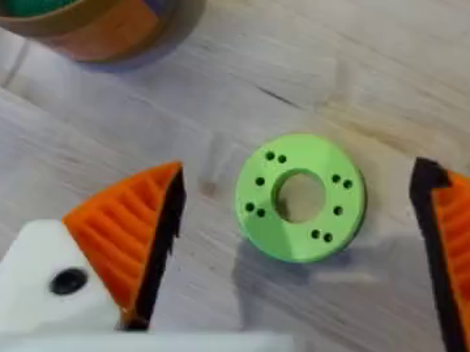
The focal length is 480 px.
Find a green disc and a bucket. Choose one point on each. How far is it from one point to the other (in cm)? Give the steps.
Green disc: at (304, 241), depth ≈ 31.7 cm
Bucket: at (107, 25), depth ≈ 32.0 cm
Difference in the image plane ≈ 19.6 cm
Depth difference = 32.0 - 31.7 = 0.3 cm
Straight-line distance = √(difference in the image plane² + depth difference²) = √(19.6² + 0.3²) = 19.6 cm
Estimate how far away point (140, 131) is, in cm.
37.1
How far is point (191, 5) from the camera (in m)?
0.387
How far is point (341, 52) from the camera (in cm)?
36.2
